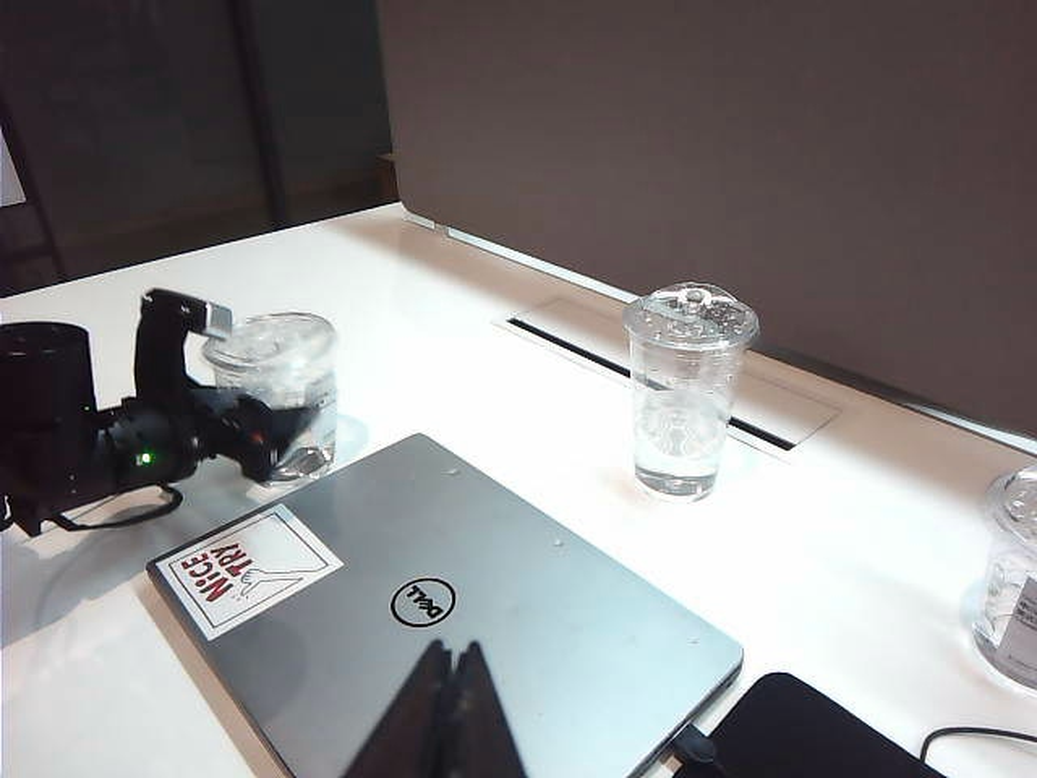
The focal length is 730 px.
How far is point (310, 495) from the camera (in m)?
0.559
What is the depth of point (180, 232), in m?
2.645
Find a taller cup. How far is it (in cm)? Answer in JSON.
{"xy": [689, 331], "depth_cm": 50.8}
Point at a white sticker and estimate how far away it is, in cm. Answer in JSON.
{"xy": [235, 574], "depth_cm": 48.9}
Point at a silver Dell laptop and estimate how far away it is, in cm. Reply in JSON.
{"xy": [311, 600], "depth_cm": 46.7}
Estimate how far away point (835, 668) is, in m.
0.438
